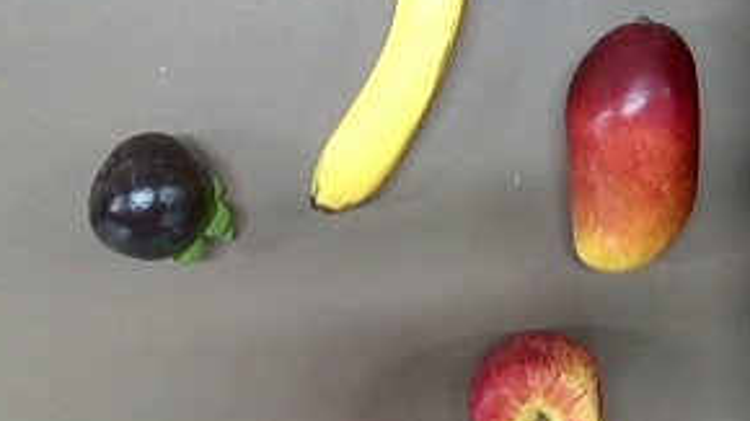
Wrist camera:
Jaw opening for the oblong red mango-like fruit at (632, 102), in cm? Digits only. 6.0
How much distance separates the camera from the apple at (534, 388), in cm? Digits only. 47.2
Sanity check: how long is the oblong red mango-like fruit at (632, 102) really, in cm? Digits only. 11.4
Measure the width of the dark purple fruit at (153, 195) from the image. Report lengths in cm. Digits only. 6.3
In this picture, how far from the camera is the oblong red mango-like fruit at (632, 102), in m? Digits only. 0.454
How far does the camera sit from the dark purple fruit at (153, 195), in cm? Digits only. 47.0
